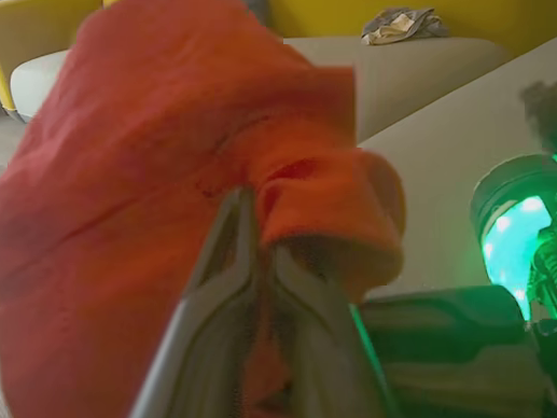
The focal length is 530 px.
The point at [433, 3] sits 137.6 centimetres from the camera.
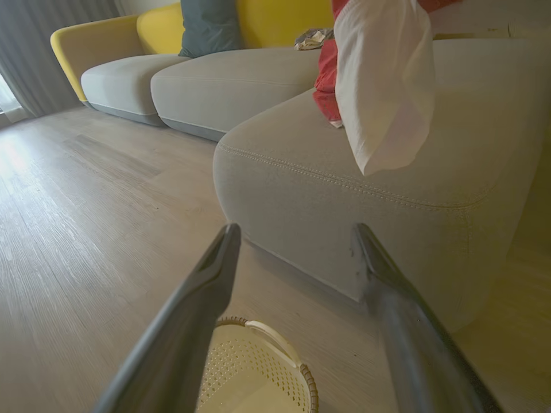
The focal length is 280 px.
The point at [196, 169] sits 129.7 centimetres from the camera.
